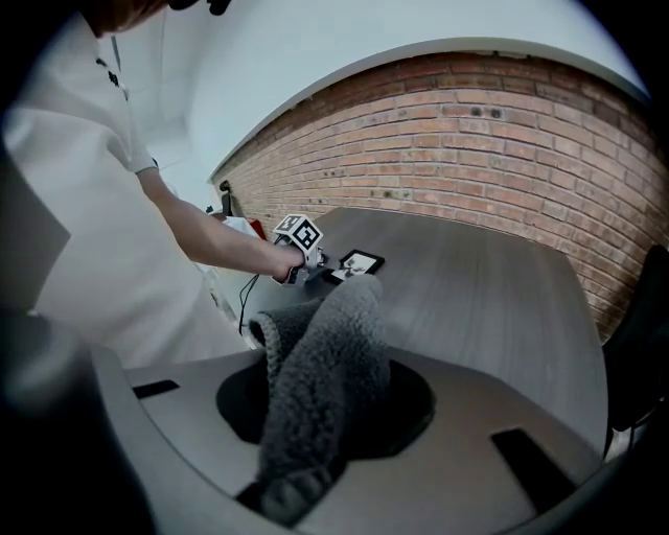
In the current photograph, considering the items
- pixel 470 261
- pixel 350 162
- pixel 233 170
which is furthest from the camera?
pixel 233 170

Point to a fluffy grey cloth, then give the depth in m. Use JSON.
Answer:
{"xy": [324, 375], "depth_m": 0.074}

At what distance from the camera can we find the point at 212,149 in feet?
5.22

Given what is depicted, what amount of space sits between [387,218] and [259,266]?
615 mm

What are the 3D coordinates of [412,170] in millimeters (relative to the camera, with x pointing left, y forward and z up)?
(-355, 597, 413)

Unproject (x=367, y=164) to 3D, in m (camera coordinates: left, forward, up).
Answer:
(-0.180, 0.720, 0.508)

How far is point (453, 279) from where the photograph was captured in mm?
351

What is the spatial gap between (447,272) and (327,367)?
0.44 meters

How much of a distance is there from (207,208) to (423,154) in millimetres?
3774

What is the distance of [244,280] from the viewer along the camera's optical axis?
52.6 cm

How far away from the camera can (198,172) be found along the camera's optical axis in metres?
2.56

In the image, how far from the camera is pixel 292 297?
41.8 cm

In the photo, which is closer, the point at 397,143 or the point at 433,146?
the point at 433,146

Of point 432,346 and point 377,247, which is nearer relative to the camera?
point 432,346

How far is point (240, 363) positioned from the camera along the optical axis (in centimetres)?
8.1

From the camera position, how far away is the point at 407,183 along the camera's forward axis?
2.118ft

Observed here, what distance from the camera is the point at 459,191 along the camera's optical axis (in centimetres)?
51.1

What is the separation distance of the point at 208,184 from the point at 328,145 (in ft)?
11.79
